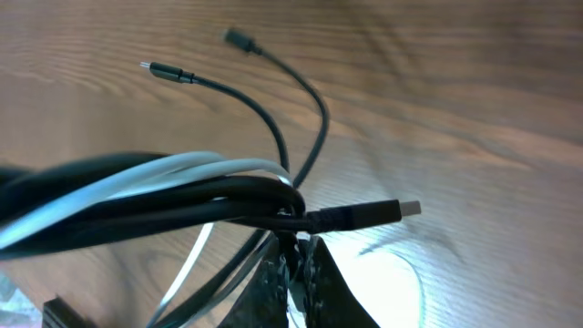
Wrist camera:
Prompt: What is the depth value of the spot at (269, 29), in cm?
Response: About 28.4 centimeters from the camera.

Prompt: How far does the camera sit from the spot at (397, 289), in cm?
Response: Roughly 23.2 centimeters from the viewpoint.

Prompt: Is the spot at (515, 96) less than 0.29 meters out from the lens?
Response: Yes

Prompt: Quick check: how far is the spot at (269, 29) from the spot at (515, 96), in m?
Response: Around 0.209 meters.

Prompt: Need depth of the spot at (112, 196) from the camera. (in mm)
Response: Somewhere near 78 millimeters.

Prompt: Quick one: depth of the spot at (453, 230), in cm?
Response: It's roughly 21.2 centimeters from the lens.

